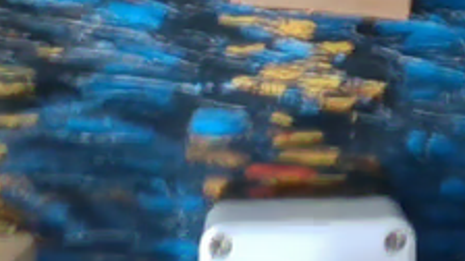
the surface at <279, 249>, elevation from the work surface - 6.6cm
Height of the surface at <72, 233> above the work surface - 0.0cm
